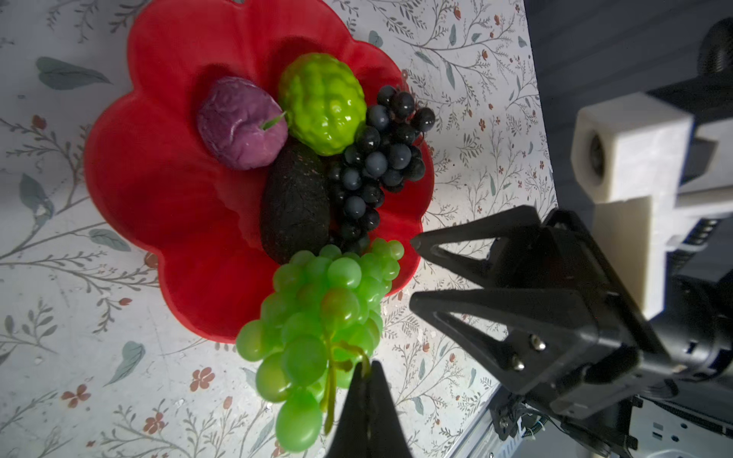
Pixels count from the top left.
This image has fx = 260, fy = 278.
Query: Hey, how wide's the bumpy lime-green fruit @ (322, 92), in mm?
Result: 66 mm
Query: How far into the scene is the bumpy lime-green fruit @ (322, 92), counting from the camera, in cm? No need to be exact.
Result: 18 cm
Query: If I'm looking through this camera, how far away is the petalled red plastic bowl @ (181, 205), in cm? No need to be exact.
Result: 18 cm
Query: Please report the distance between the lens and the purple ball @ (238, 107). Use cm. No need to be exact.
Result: 17 cm
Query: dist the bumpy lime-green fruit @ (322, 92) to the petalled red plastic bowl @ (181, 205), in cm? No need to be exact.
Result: 12 cm
